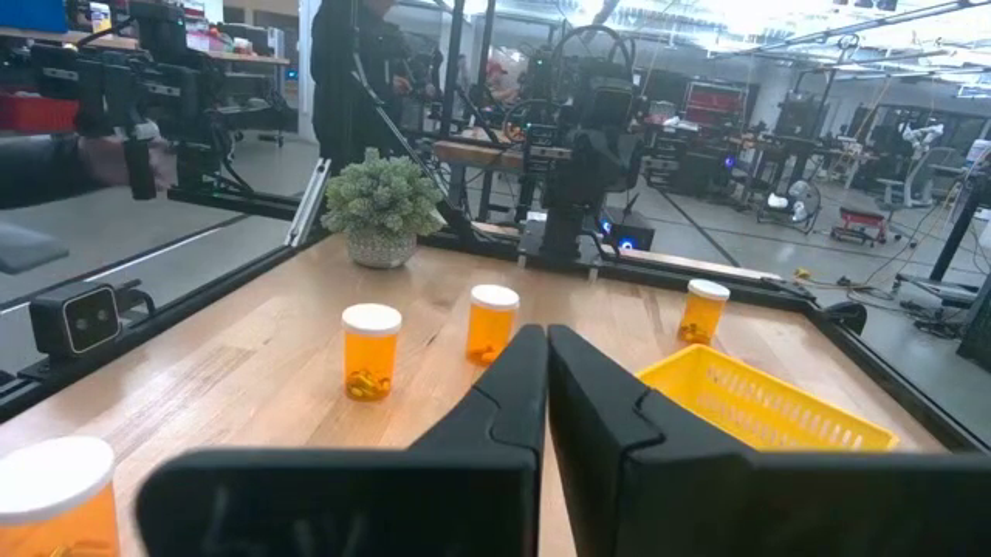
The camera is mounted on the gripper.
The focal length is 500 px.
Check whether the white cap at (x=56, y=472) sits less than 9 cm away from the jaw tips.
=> Nope
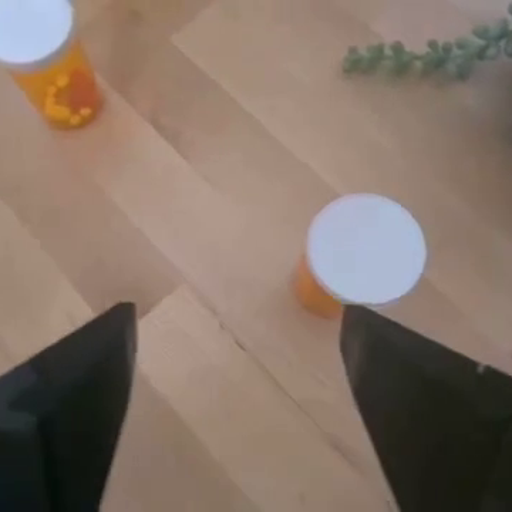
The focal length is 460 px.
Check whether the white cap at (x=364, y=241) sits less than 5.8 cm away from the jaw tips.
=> Nope
